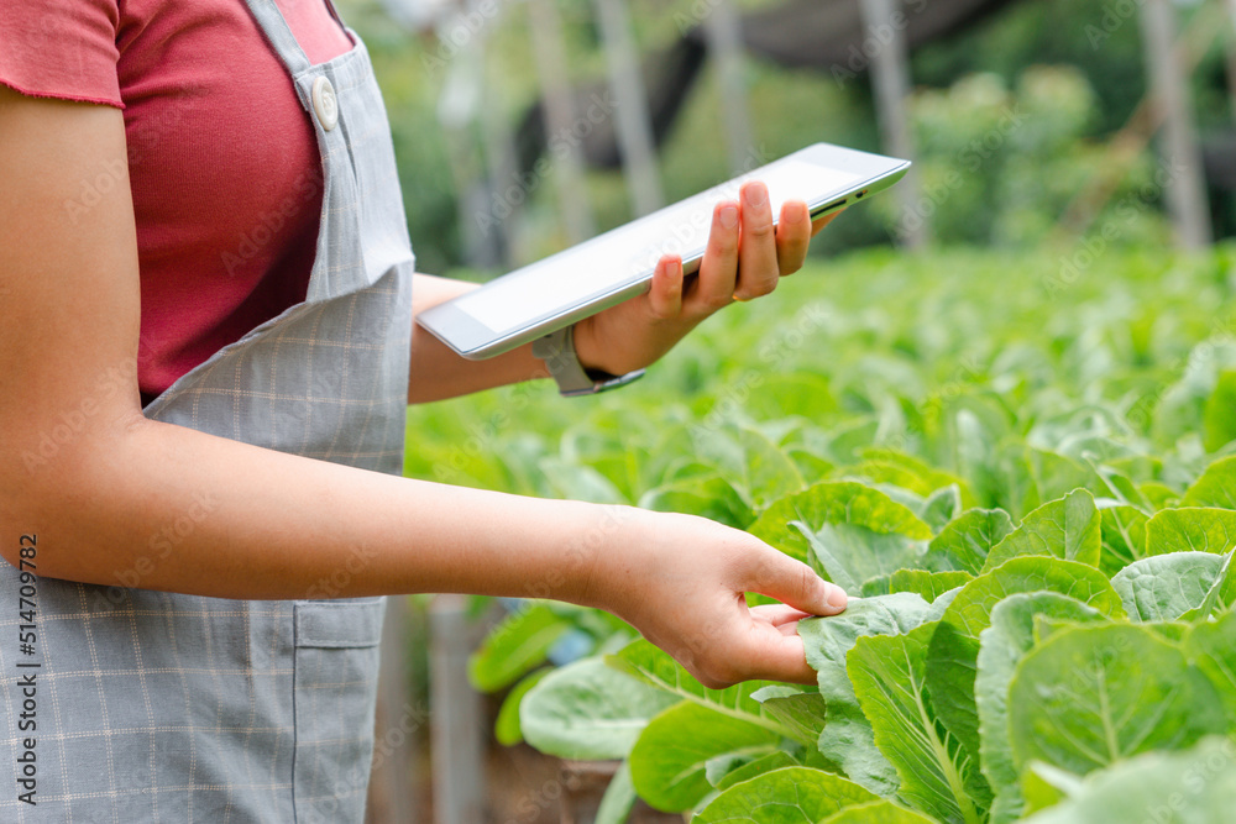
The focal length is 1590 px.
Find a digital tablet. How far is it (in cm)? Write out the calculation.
Position in the image: (639, 251)
Endpoints: (439, 336), (906, 162)
Apparent span = √((906 − 439)² + (336 − 162)²) = 498 px
Actual span ≈ 22.3 cm
Distance from the camera = focal length × actual span / apparent span = 1590 × 22.3 / 498 = 71.2 cm
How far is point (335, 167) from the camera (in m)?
0.631
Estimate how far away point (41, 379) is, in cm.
54.7
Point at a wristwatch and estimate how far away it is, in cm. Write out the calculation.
Position in the image: (574, 368)
Endpoints: (533, 342), (624, 386)
Apparent span = √((624 − 533)² + (386 − 342)²) = 101 px
Actual span ≈ 4.9 cm
Distance from the camera = focal length × actual span / apparent span = 1590 × 4.9 / 101 = 77.1 cm
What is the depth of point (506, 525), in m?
0.582
